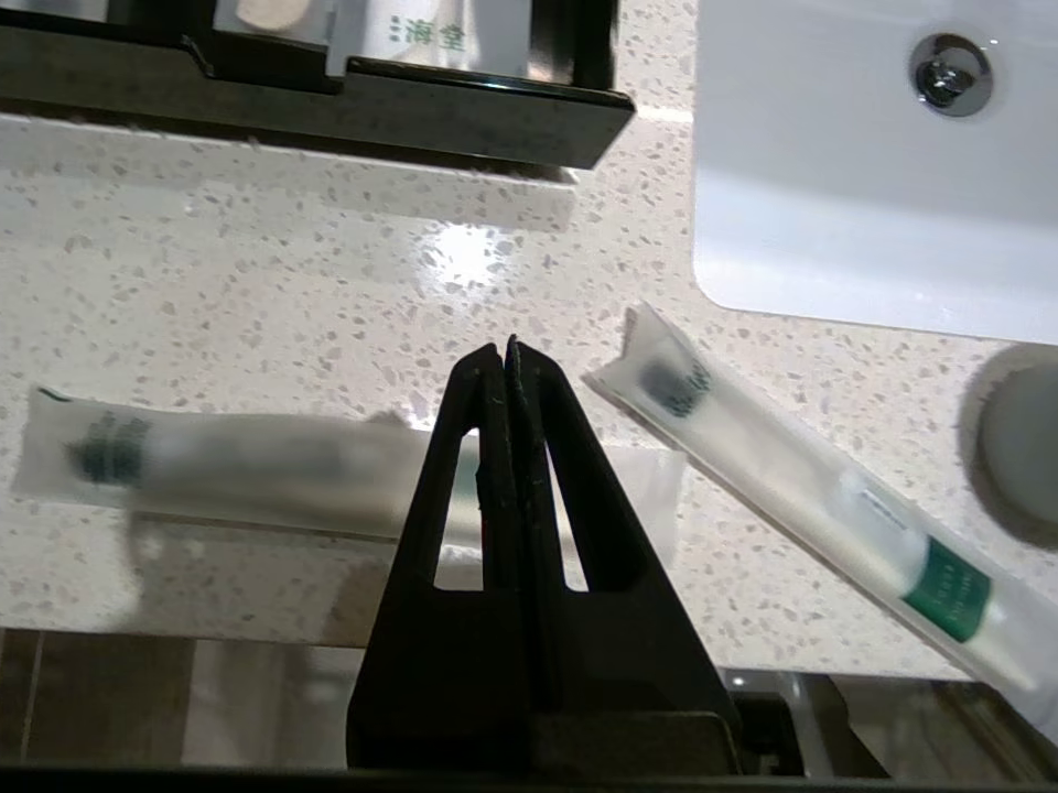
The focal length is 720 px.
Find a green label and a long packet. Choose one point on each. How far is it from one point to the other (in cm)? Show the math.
Green label: at (946, 598), depth: about 24.6 cm
Long packet: at (985, 618), depth: about 24.8 cm
Offset in the image plane: about 1.7 cm
Depth offset = 24.8 - 24.6 = 0.2 cm
Straight-line distance = sqrt(offset in the image plane^2 + depth offset^2) = sqrt(1.7^2 + 0.2^2) = 1.7 cm
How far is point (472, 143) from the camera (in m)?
0.242
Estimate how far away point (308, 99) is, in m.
0.222
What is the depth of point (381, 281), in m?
0.252
